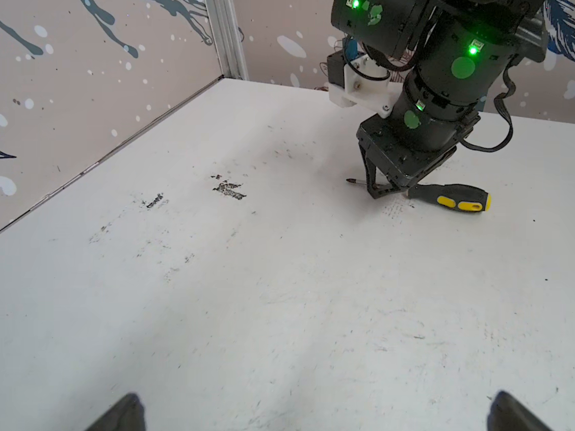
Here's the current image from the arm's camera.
how far apart the handle seen at x=458, y=199 and the spot at x=295, y=18
[centimetres] A rough figure will do. Just the number. Answer: 46
What's the depth of the handle seen at x=458, y=199 in this frame? [centimetres] A rough figure will do. Just the number. Answer: 34
The spot at x=537, y=96 or the spot at x=282, y=415: which one is farther away from the camera? Answer: spot at x=537, y=96
How far off is the spot at x=434, y=297 from whoever took this picture? [centimetres] A rough figure will do. Just the number. Answer: 29
What's the range from the camera to the spot at x=117, y=386? [centimetres] A rough figure will do. Just the number. Answer: 28
Depth of the spot at x=295, y=18 from the viewer? [centimetres] A rough figure will do. Just the number. Answer: 63
When you look at this photo, can you tell me which of the two, the spot at x=100, y=104 or the spot at x=314, y=307, is positioned farther away from the camera that took it? Answer: spot at x=100, y=104
